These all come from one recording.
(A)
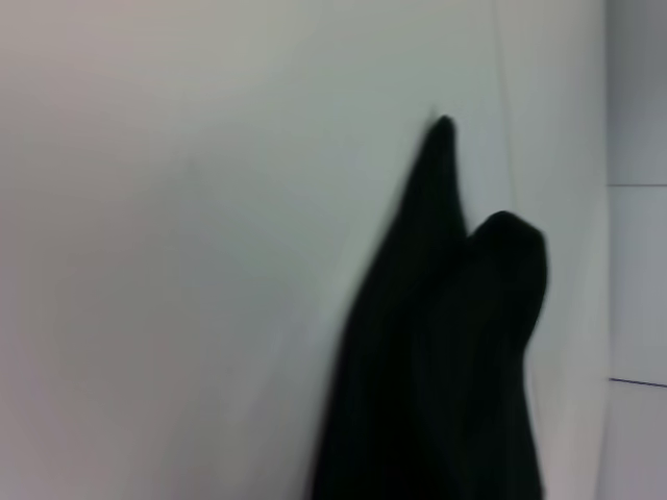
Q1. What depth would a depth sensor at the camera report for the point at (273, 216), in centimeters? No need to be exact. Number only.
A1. 15

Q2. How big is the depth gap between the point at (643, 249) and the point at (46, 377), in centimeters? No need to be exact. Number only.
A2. 92

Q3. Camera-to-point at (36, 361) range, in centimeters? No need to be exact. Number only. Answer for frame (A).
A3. 10

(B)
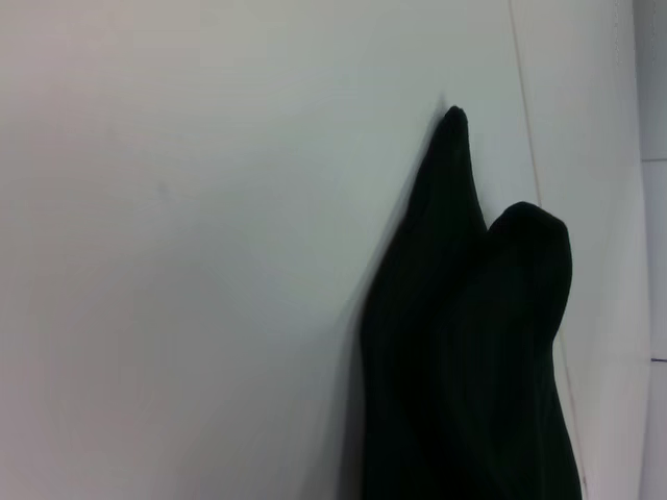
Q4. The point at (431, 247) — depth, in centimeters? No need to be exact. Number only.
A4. 22

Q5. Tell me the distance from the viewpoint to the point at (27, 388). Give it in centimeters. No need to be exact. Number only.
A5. 10

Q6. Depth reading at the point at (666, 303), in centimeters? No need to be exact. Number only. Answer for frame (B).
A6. 106

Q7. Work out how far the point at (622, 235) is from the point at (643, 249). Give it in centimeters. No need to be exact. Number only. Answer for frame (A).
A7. 4

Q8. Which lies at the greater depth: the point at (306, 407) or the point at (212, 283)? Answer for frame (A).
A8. point at (306, 407)

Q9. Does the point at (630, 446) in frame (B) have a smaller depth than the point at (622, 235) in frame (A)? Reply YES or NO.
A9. YES

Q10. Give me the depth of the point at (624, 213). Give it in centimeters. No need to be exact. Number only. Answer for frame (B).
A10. 76

